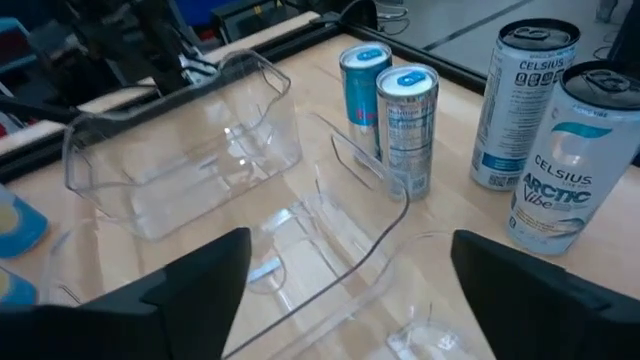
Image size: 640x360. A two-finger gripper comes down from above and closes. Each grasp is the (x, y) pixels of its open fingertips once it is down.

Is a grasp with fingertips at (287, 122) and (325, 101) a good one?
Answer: No

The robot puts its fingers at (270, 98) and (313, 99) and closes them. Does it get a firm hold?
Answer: Yes

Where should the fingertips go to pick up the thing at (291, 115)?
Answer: [[252, 132], [308, 105]]

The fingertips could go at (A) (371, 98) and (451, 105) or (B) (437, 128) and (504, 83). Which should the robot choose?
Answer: A

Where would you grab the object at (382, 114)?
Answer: [[366, 110], [449, 107]]

